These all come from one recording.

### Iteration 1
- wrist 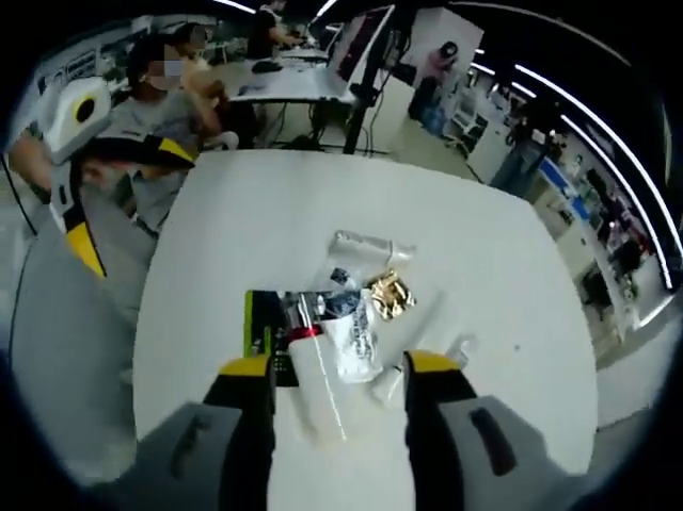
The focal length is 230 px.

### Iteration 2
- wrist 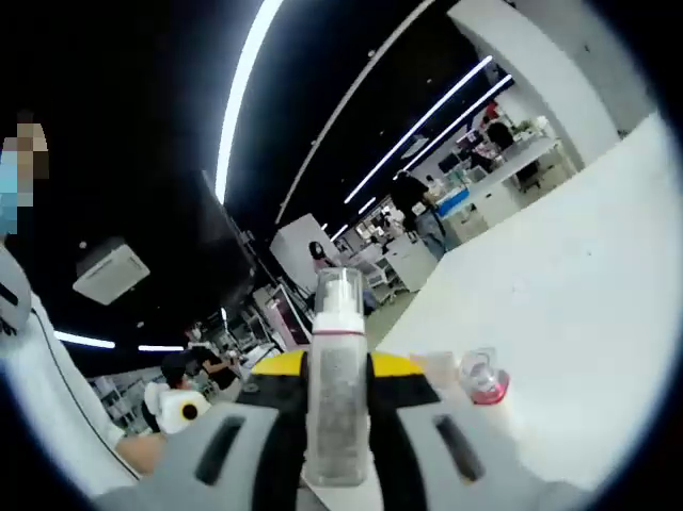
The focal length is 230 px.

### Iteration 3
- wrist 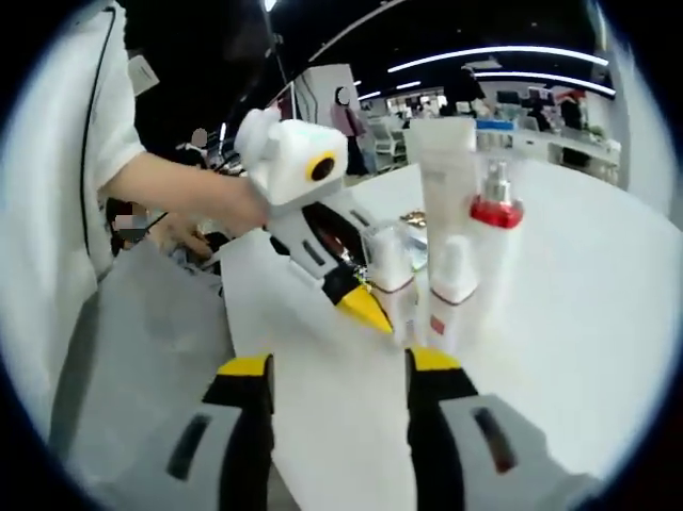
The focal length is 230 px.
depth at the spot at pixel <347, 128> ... 298 cm
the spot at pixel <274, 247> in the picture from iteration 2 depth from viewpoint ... 517 cm
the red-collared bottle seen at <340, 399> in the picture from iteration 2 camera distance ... 9 cm
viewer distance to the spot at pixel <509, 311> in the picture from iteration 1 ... 33 cm
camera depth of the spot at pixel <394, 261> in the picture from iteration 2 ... 311 cm
